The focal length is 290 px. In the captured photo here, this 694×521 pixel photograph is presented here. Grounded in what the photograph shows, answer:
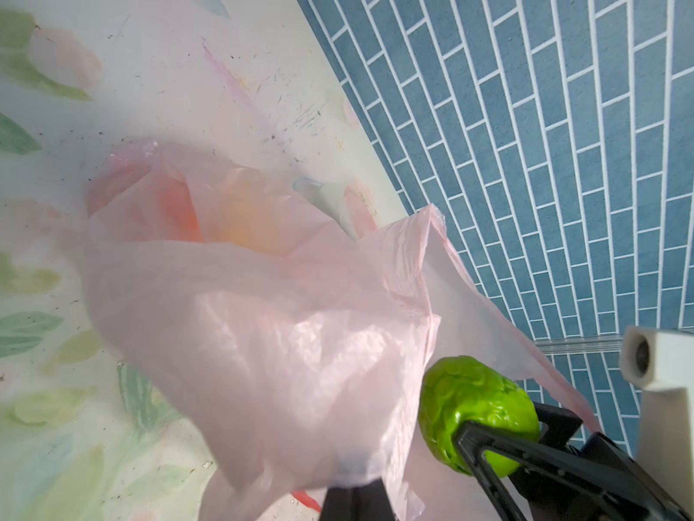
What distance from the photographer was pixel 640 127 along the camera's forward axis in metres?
0.507

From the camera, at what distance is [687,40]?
0.433m

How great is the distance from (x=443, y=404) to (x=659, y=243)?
0.765 m

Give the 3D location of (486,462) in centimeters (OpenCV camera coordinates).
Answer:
(8.0, 10.8, 15.7)

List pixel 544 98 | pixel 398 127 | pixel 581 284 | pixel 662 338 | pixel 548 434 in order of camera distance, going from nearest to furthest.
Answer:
pixel 662 338 → pixel 548 434 → pixel 544 98 → pixel 398 127 → pixel 581 284

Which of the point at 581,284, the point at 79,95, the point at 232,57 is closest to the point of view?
the point at 79,95

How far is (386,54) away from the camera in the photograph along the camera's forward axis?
568mm

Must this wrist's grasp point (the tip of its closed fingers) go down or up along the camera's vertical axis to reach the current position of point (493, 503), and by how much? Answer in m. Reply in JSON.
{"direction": "down", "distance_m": 0.066}

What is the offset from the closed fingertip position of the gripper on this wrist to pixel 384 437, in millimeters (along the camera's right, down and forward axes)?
(11, -5, 0)

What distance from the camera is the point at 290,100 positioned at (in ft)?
1.500

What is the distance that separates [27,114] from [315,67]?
1.372 ft

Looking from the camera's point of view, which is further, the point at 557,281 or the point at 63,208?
the point at 557,281

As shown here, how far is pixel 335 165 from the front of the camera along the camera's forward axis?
1.691ft

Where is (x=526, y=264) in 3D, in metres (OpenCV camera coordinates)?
(0.472, 0.014, 0.755)

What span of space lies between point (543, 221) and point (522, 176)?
0.124 meters

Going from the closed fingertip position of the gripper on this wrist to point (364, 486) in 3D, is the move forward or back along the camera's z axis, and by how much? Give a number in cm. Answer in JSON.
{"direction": "back", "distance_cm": 2.2}

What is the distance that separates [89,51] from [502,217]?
728mm

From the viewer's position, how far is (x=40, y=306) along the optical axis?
0.637 ft

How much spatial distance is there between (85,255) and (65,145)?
0.079 meters

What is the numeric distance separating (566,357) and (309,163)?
945 millimetres

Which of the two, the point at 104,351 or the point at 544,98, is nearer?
the point at 104,351

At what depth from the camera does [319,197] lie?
0.459m

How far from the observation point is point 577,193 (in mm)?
606

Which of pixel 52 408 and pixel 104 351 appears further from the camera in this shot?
pixel 104 351

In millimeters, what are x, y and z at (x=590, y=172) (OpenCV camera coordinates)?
(476, -158, 574)

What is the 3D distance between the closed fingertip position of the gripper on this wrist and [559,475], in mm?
128

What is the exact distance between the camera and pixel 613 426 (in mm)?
698
